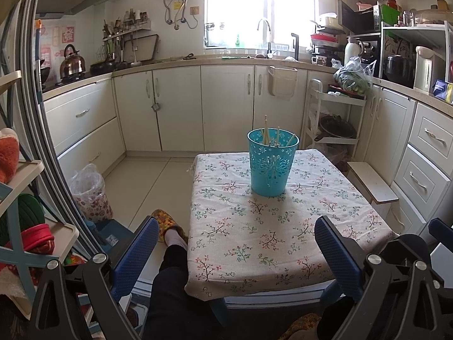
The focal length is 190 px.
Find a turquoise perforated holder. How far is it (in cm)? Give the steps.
Location: (272, 163)
Edges: (250, 162), (292, 162)
Apparent size = 292 − 250 = 42 px
Actual size ≈ 11.0 cm
Depth = focal length × actual size / apparent size = 190 × 11.0 / 42 = 49.8 cm
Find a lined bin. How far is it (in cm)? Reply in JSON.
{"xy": [90, 193], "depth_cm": 77.6}
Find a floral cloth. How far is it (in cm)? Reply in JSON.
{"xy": [246, 242], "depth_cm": 38.9}
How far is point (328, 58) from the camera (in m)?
1.25
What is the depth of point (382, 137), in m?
0.89
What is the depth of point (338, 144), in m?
1.25
